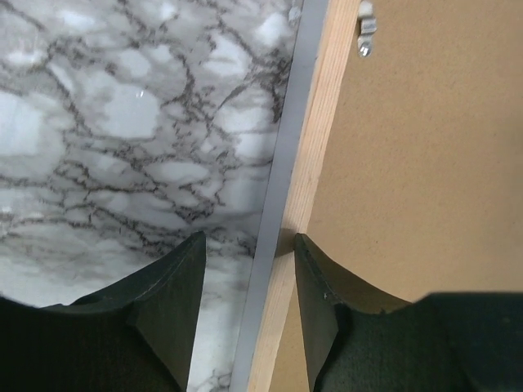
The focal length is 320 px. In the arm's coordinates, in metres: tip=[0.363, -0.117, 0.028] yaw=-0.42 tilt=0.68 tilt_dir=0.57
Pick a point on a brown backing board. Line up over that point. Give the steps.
Brown backing board: at (418, 208)
Spot straight below the gripper: (239, 229)
Offset right in the picture ≈ 0.113 m
Offset up in the picture ≈ -0.002 m
Picture right, in the arm's axes = (cos(yaw), sin(yaw)) = (cos(-0.42), sin(-0.42)) = (0.913, -0.408)
Picture up, in the arm's axes = (-sin(yaw), cos(yaw)) = (0.408, 0.913)
Move = offset right × picture right + offset up × picture up = 0.113 × (0.913, -0.408) + (-0.002) × (0.408, 0.913) = (0.102, -0.048) m
New position = tip + move = (0.363, -0.117) + (0.102, -0.048) = (0.465, -0.165) m
Distance to move = √(0.102² + (-0.048)²) = 0.113 m
Lined up already (within 0.02 m)? 0.113 ≥ 0.02, so no
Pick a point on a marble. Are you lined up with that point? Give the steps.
Marble: at (140, 106)
Spot straight below the gripper: (239, 229)
Offset right in the picture ≈ -0.040 m
Offset up in the picture ≈ 0.060 m
Picture right, in the arm's axes = (cos(yaw), sin(yaw)) = (cos(-0.42), sin(-0.42)) = (0.913, -0.408)
Picture up, in the arm's axes = (-sin(yaw), cos(yaw)) = (0.408, 0.913)
Move = offset right × picture right + offset up × picture up = -0.040 × (0.913, -0.408) + 0.060 × (0.408, 0.913) = (-0.012, 0.071) m
New position = tip + move = (0.363, -0.117) + (-0.012, 0.071) = (0.351, -0.046) m
Distance to move = √((-0.012)² + 0.071²) = 0.072 m
Lined up (within 0.02 m)? 0.072 ≥ 0.02, so no
